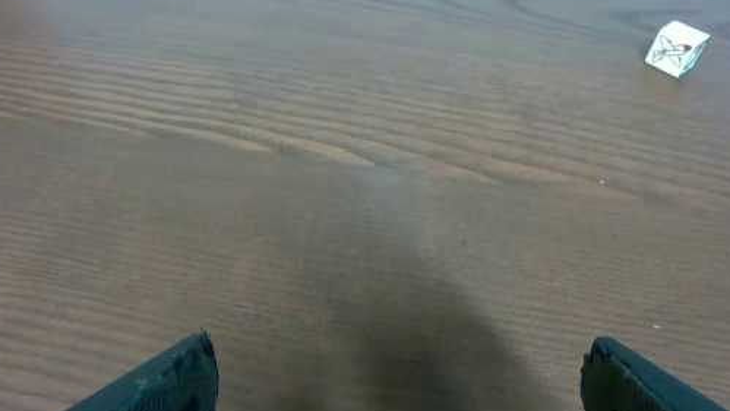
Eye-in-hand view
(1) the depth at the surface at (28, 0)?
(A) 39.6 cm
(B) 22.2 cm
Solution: (A)
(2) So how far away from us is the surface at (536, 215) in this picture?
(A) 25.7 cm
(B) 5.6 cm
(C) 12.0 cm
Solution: (A)
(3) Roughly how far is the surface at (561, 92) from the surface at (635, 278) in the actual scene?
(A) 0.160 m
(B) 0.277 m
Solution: (A)
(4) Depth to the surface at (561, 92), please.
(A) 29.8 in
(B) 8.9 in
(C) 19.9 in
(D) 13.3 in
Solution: (D)
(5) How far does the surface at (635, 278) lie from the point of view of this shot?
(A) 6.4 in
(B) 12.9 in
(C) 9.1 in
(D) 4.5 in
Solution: (C)
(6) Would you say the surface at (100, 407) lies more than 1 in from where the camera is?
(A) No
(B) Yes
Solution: (B)
